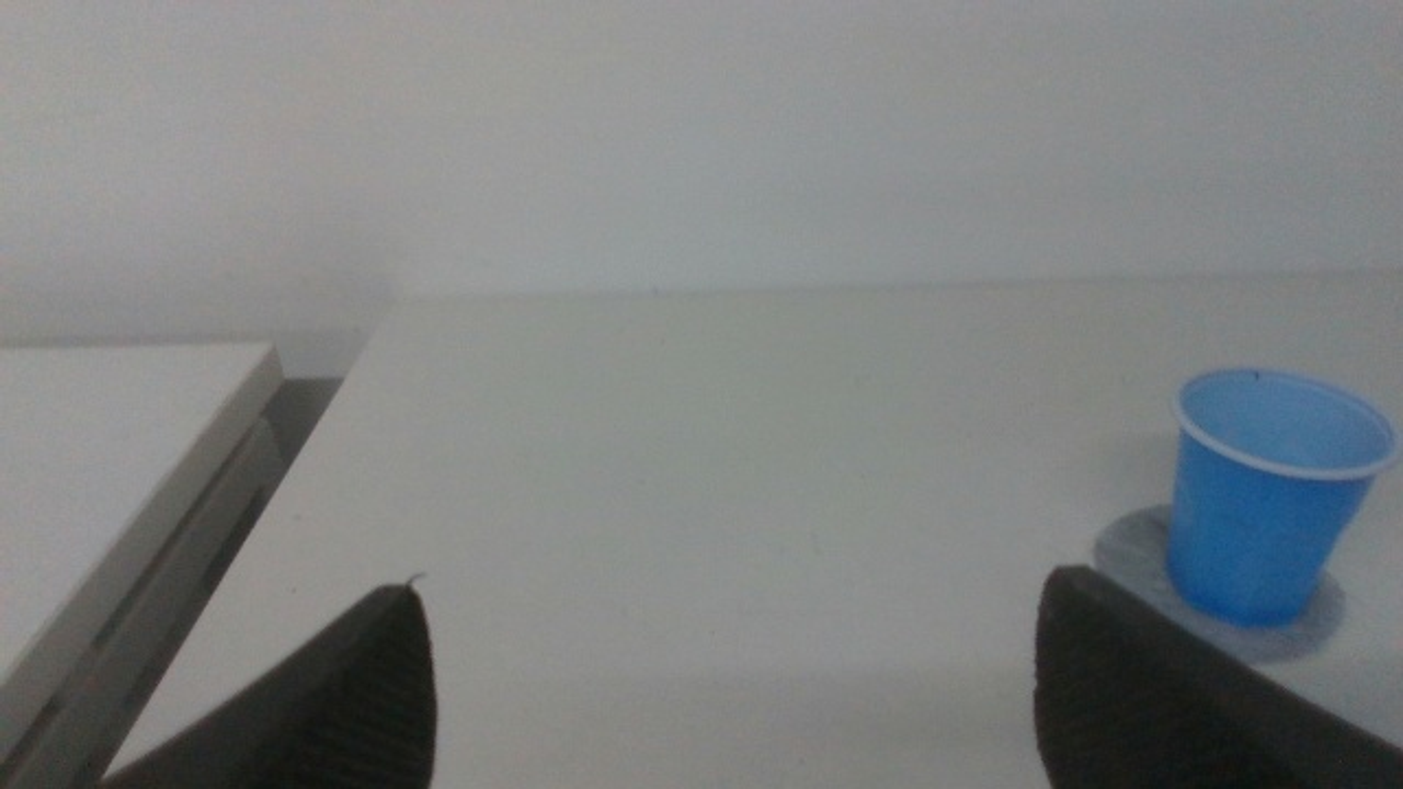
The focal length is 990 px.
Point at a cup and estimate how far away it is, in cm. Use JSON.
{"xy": [1272, 498], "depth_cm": 32.2}
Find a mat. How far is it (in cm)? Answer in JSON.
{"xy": [1134, 544], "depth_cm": 40.6}
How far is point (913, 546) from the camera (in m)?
0.41
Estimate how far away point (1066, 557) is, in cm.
40.2
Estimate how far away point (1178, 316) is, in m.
0.59
